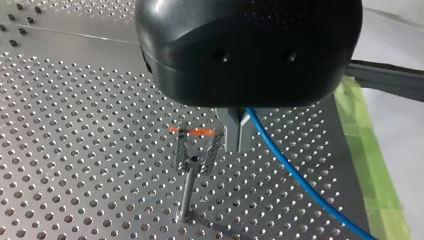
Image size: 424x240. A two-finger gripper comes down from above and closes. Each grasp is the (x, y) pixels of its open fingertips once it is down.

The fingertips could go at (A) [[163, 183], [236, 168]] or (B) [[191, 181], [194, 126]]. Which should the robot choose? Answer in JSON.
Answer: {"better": "B", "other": "slips"}

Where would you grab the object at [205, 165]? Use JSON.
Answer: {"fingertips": [[195, 128], [200, 181]]}

